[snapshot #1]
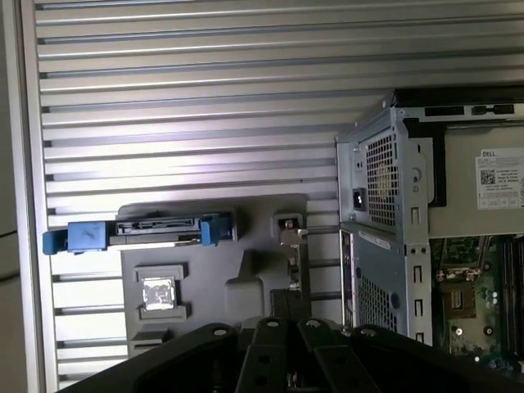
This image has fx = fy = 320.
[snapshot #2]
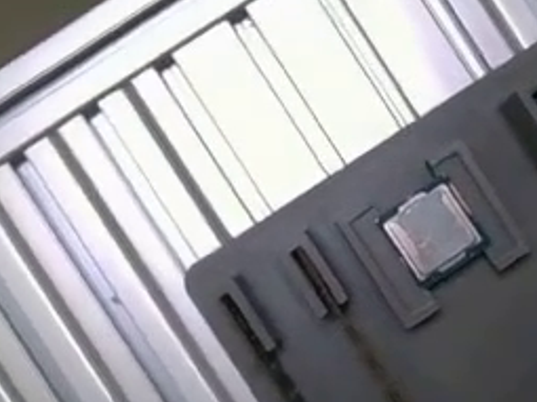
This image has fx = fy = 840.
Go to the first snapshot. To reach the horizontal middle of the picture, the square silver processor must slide right.
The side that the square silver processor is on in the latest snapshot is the right.
